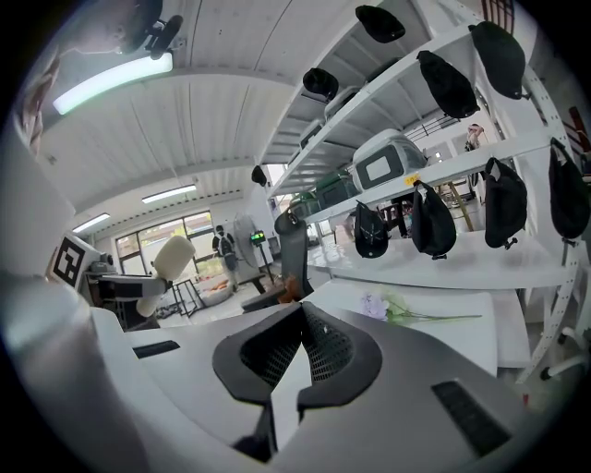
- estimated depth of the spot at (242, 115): 1.67 m
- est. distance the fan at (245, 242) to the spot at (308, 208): 1.04 m
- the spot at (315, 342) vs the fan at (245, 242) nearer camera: the spot at (315, 342)
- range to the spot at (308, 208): 1.15 m
